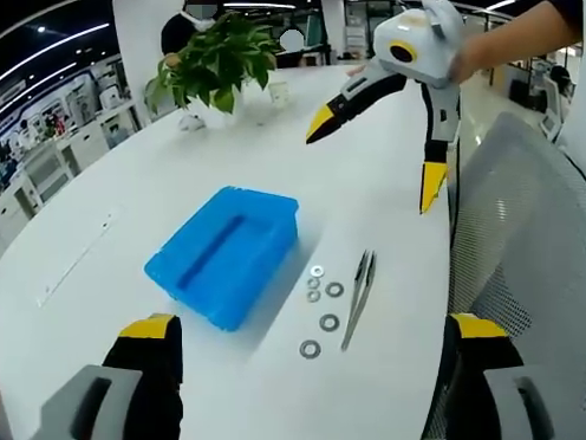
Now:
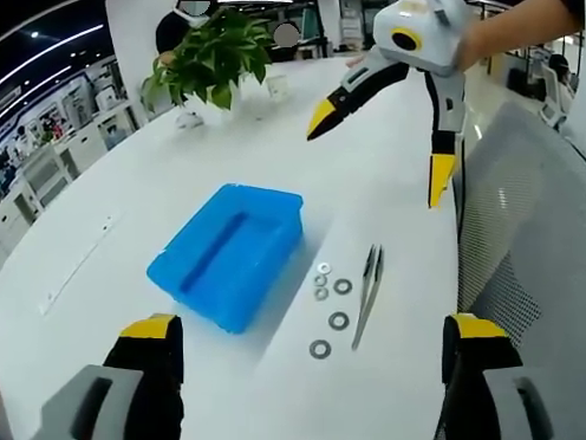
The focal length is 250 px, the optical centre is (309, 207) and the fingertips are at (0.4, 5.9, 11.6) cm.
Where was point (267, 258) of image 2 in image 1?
[262, 259]
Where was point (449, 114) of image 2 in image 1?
[443, 124]
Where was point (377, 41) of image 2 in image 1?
[376, 53]
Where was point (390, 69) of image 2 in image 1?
[388, 79]
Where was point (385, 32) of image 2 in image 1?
[384, 45]
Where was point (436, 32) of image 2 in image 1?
[432, 46]
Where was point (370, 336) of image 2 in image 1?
[359, 339]
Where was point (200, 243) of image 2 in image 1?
[198, 242]
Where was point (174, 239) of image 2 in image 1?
[172, 238]
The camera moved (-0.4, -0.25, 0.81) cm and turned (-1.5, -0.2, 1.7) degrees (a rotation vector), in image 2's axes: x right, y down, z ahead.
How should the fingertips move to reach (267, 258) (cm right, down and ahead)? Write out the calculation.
Same point in image 1: (262, 259)
Lens distortion: small
Corrected for the turn = (262, 259) rotated by (1.5, 0.2, -1.7) degrees = (265, 254)
Disparity in y = 254 - 258 = -4 px, too small to triangulate
Estimated depth ~ 24.2 cm
Right of the camera = (x - centre x) * depth / focal length = (267 - 309) * 24.2 / 250 = -4.1 cm
Down from the camera = (y - centre y) * depth / focal length = (258 - 207) * 24.2 / 250 = 4.9 cm
Offset = (right, down, depth) - fingertips = (-4.1, 4.9, 24.2) - (0.4, 5.9, 11.6) = (-4.5, -1.0, 12.6) cm
Would the fingertips close on that exact spot? no
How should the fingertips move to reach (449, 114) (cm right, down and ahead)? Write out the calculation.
Same point in image 1: (443, 124)
Lens distortion: too large to triangulate
Estimated depth ~ 19.5 cm
Right of the camera ~ 13.1 cm
Down from the camera ~ -8.7 cm
Offset = (right, down, depth) - fingertips = (13.1, -8.7, 19.5) - (0.4, 5.9, 11.6) = (12.7, -14.6, 7.9) cm
Would the fingertips close on that exact spot? no
